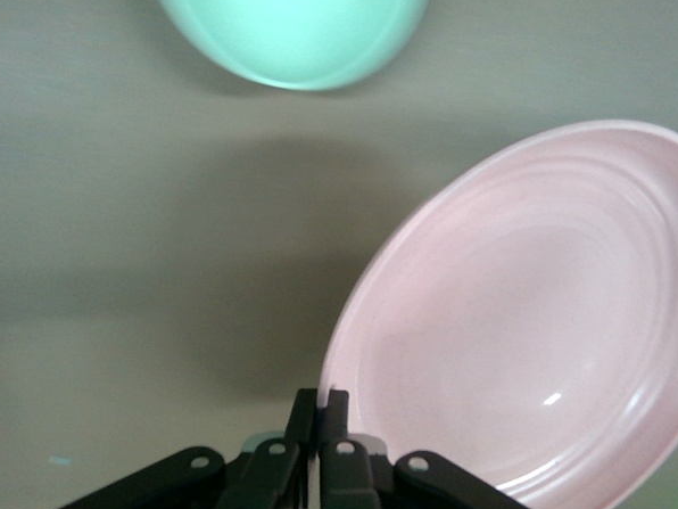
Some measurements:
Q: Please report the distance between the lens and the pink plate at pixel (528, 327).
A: 19.4 centimeters
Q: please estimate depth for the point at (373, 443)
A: 13.4 centimeters
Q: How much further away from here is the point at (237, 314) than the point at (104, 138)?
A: 5.4 centimeters
